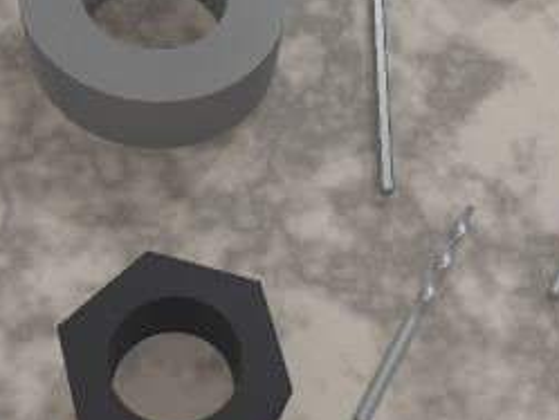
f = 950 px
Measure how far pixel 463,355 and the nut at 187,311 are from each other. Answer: 2.4 inches
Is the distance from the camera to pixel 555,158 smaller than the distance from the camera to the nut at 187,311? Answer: No
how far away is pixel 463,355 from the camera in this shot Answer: 7.9 inches
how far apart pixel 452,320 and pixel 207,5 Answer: 3.7 inches
